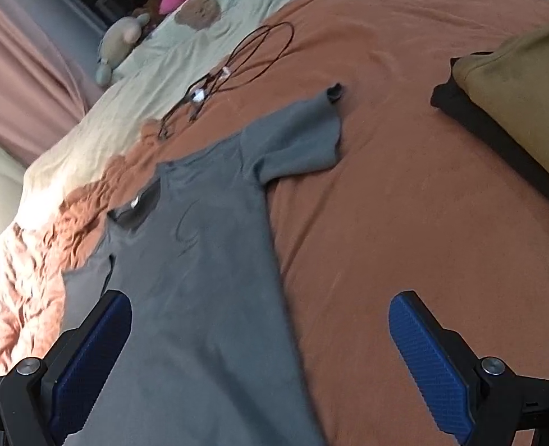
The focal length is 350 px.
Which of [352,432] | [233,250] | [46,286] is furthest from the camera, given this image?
[46,286]

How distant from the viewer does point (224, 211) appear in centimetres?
45.4

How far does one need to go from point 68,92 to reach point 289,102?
134.8 cm

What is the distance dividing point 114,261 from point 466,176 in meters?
0.593

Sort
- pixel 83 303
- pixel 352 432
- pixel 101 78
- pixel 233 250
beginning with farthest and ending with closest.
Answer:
pixel 101 78
pixel 83 303
pixel 233 250
pixel 352 432

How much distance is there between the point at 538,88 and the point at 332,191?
21.2cm

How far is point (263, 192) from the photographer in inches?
16.47

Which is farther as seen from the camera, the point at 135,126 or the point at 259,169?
the point at 135,126

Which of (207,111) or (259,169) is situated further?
(207,111)

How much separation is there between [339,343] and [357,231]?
9.5 centimetres

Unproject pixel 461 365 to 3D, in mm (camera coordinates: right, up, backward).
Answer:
(44, -34, -73)

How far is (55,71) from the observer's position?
1271 millimetres

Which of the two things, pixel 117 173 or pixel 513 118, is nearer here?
pixel 513 118

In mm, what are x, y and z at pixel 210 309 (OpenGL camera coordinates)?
(-65, -88, -357)

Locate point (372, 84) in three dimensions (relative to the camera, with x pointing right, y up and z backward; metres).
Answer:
(0.117, 0.161, -0.395)

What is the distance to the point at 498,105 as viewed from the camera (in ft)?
0.782

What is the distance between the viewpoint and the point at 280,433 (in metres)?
0.222

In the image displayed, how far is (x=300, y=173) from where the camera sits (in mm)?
388

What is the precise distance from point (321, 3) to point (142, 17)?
124.7 centimetres

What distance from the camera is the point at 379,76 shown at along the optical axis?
395mm

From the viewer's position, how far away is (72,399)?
6.6 cm

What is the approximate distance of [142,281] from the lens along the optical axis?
50.0 centimetres

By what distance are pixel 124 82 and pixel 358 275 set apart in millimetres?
1312
